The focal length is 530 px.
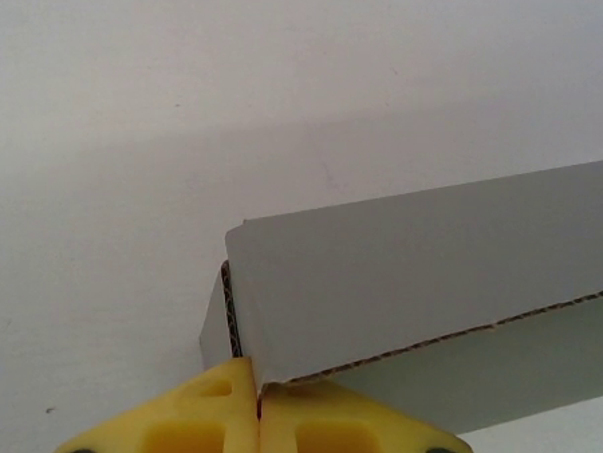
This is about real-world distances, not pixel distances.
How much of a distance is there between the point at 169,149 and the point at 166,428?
15.6 cm

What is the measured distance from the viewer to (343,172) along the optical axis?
0.225m

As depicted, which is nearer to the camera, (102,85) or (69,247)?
(69,247)

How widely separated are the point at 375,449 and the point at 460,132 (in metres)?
0.199

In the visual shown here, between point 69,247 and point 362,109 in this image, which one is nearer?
point 69,247

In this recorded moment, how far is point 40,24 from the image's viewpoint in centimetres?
21.5

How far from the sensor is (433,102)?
24.6cm

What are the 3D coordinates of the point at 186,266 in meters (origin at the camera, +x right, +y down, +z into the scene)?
(-0.044, 0.015, 0.199)

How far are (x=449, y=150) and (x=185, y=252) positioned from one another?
12.6 centimetres

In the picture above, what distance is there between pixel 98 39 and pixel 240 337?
17.4cm

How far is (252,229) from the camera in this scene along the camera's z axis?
11.2cm

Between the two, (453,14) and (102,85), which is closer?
(102,85)

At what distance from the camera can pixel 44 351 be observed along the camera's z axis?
0.178 m

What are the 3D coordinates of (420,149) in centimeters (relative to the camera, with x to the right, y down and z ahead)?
(5.2, -3.4, 23.7)

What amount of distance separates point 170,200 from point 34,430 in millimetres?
93

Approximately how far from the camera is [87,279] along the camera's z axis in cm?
18.9

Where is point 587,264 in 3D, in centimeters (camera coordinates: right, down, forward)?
(5.6, 0.7, 10.9)

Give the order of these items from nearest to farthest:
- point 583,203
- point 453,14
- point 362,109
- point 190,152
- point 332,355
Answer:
point 332,355, point 583,203, point 190,152, point 362,109, point 453,14

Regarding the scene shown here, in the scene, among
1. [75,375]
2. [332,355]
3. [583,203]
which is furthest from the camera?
[75,375]

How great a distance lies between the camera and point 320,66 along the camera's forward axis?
23.9 centimetres

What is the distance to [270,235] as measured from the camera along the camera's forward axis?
0.365ft

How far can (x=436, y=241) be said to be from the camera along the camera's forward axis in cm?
11.4

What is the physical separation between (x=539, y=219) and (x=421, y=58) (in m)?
0.153
